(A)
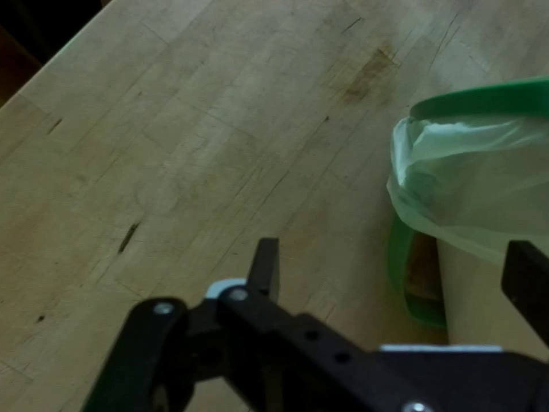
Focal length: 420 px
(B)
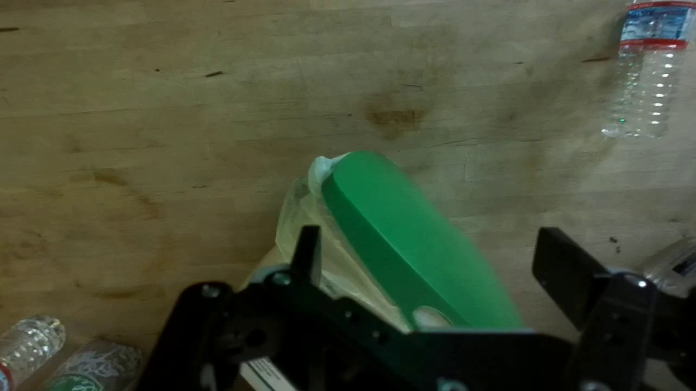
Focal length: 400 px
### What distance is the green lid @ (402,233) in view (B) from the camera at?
approximately 33.1 cm

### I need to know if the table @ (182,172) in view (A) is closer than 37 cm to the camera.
yes

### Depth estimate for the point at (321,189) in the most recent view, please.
approximately 32.5 cm

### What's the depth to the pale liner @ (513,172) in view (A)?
approximately 17.0 cm

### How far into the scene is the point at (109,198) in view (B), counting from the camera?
approximately 51.7 cm

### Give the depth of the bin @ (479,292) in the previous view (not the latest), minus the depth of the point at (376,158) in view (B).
-20.9 cm

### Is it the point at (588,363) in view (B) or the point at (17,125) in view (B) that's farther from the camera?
the point at (17,125) in view (B)

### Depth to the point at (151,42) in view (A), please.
approximately 29.3 cm

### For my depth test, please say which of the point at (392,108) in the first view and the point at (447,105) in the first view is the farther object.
the point at (392,108) in the first view

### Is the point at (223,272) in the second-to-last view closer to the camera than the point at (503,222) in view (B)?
yes

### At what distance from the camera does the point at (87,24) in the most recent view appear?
approximately 45.6 cm

